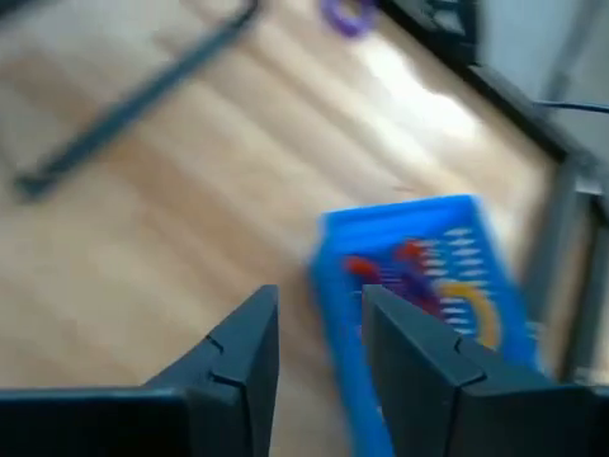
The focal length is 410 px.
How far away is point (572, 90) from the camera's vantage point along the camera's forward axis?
1.549 ft

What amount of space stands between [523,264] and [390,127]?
16.1 centimetres

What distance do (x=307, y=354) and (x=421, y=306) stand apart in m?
0.083

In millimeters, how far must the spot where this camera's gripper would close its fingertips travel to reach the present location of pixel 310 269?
166

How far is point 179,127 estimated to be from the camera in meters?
0.271

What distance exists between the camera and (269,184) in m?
0.283

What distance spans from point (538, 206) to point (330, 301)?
25.1cm

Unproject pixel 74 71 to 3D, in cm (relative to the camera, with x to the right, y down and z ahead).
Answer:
(-14.8, -10.0, 25.5)

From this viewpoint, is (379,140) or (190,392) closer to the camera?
(190,392)

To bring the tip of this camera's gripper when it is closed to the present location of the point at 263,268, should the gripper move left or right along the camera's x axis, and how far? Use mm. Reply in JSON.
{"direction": "left", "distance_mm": 33}

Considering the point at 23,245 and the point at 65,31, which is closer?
the point at 23,245

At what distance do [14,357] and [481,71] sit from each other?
41.7cm

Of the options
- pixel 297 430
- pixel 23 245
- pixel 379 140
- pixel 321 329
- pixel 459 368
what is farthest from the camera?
pixel 379 140

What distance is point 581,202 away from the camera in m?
0.386

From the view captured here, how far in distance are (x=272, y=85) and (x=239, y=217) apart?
0.367 feet

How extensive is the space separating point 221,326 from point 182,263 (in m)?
0.175

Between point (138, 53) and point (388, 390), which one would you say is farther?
point (138, 53)

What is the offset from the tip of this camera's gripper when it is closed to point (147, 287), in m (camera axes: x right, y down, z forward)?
(-0.096, 0.015, 0.122)

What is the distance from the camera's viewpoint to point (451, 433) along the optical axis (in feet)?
0.203

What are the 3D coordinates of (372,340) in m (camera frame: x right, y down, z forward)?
(0.015, 0.026, 0.095)

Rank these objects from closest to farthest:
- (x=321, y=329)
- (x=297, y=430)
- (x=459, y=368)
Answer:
(x=459, y=368)
(x=297, y=430)
(x=321, y=329)

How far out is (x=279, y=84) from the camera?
1.031 ft

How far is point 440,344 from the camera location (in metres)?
0.072

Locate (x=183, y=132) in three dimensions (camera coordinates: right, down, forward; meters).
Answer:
(-0.081, -0.064, 0.271)

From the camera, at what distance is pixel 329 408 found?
251 mm

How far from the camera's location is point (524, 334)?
0.831 ft

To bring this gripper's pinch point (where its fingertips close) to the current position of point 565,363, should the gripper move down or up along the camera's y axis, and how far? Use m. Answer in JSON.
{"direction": "down", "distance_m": 0.086}
